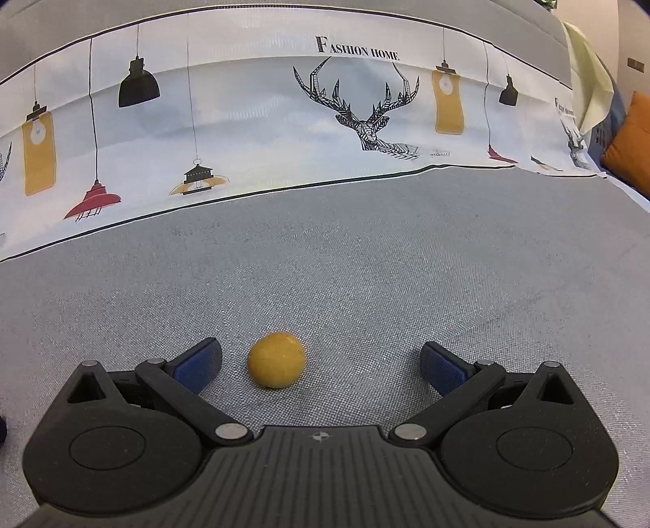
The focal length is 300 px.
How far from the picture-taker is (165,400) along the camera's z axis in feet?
0.216

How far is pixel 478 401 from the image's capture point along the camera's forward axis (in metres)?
0.068

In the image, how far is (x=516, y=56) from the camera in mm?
402

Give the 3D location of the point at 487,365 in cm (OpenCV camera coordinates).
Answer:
(5.4, 3.0, 8.5)

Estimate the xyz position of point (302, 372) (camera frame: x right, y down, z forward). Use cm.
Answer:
(-0.9, 4.5, 13.2)

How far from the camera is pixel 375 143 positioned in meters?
0.379

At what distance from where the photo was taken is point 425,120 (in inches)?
15.79

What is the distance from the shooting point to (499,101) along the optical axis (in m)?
0.424

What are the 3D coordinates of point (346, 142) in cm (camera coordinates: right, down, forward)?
(3.1, -16.8, 36.7)

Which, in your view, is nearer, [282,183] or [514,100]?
[282,183]

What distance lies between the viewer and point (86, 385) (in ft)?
0.220

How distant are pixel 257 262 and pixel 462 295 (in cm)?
13.6

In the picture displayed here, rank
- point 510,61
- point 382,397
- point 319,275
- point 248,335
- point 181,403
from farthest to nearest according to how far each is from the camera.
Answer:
point 510,61
point 319,275
point 248,335
point 382,397
point 181,403

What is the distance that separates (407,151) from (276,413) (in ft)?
1.169

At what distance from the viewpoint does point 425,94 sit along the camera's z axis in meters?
0.384

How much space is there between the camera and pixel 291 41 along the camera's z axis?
1.003 ft

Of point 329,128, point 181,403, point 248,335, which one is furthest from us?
point 329,128

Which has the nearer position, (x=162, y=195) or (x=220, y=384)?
(x=220, y=384)

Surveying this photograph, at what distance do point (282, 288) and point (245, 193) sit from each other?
141 millimetres

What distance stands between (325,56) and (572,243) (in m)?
0.372

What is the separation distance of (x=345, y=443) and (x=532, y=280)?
0.205 meters

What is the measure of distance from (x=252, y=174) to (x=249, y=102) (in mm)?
108

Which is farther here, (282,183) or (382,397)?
(282,183)
